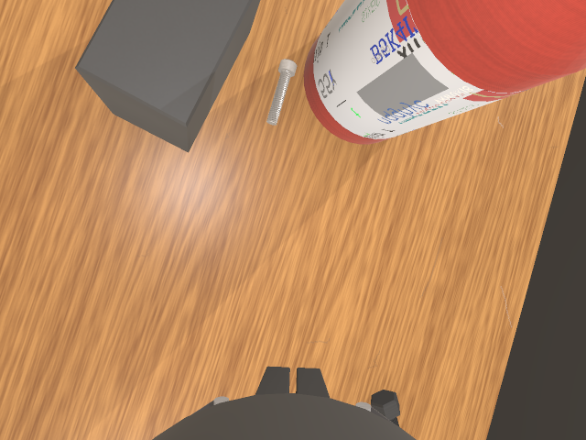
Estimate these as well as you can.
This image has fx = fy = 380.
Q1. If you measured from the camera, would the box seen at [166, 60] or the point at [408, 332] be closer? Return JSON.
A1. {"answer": "box seen at [166, 60]"}

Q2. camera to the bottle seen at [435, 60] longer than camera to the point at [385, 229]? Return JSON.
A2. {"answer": false}

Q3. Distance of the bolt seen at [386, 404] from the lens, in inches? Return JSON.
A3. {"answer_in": 7.1}

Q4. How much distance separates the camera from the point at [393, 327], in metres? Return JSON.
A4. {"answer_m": 0.194}

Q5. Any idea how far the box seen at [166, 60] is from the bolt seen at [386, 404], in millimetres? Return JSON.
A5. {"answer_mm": 172}

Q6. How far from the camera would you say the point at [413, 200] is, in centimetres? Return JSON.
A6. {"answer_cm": 19.5}

